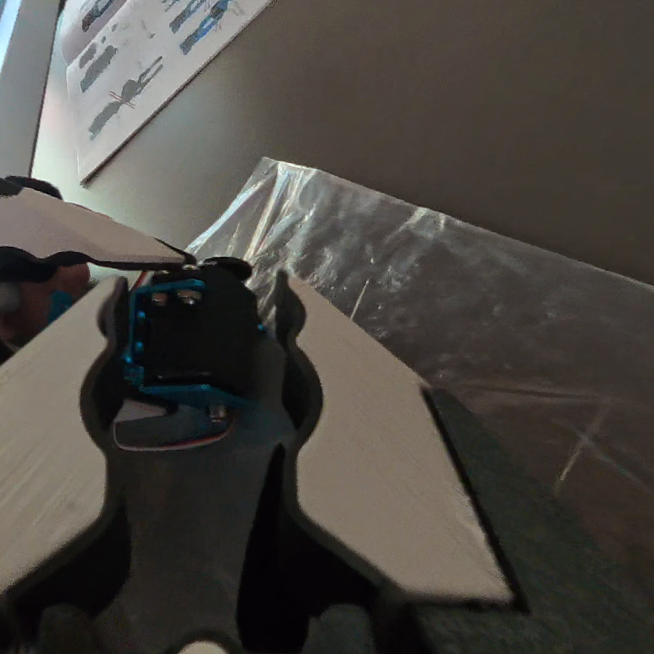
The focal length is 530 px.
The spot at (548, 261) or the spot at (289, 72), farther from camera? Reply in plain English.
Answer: Comparing the spot at (548, 261) with the spot at (289, 72), the object at greater depth is the spot at (289, 72).
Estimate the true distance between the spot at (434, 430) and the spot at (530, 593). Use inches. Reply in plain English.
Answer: The vector from the spot at (434, 430) to the spot at (530, 593) has a length of 1.1 inches.
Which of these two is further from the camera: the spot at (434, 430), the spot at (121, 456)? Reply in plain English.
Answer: Ranking the spot at (434, 430) and the spot at (121, 456) by depth, the farther comes out as the spot at (121, 456).
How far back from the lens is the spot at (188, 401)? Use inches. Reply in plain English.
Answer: Looking through the camera, the spot at (188, 401) is about 6.7 inches away.
